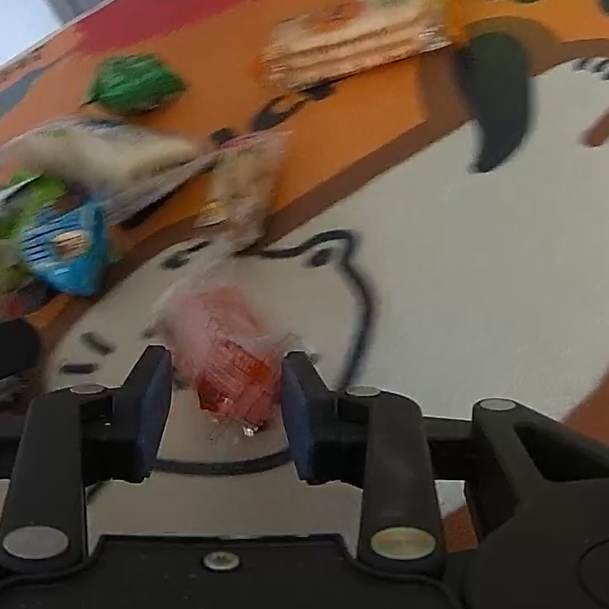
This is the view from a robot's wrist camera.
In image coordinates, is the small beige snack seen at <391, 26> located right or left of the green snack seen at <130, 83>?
right

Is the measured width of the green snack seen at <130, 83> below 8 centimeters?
yep

